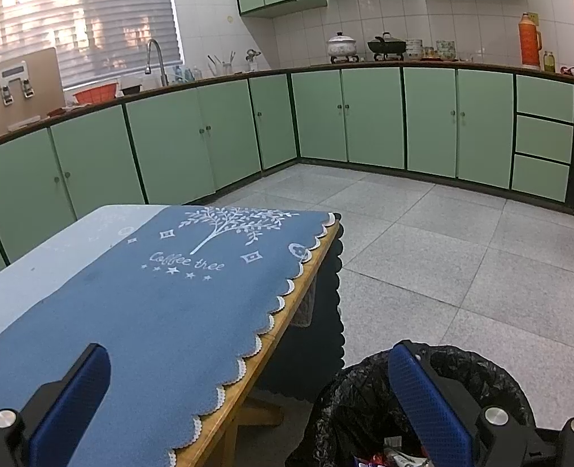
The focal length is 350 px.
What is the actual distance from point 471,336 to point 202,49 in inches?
106.38

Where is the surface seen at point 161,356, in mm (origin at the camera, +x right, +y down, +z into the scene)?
(-121, 120, 308)

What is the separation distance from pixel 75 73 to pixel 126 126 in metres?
0.717

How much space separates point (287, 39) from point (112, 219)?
3001mm

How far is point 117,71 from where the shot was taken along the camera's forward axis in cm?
204.1

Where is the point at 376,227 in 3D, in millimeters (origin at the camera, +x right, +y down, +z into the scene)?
(438, -32, 1664)

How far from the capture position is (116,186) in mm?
1730

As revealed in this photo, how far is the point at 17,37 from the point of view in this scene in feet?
4.674

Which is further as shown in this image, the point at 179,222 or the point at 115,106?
the point at 115,106

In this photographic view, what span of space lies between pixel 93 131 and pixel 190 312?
63.50 inches

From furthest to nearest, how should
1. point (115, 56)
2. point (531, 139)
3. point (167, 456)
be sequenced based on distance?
point (115, 56) → point (531, 139) → point (167, 456)

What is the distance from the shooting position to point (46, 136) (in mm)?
1364

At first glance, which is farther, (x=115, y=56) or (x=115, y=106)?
(x=115, y=56)

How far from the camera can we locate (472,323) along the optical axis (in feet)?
3.225

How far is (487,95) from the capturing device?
5.444 ft

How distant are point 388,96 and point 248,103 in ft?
3.179

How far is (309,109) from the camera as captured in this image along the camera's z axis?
2.574 meters

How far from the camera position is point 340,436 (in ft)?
1.489

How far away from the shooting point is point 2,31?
52.23 inches

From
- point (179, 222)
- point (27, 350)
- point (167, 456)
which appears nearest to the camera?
point (167, 456)

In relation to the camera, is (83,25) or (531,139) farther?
(83,25)

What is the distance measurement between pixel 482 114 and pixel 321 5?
1756 millimetres

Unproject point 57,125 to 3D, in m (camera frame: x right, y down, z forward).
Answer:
(-1.126, -0.560, 1.395)
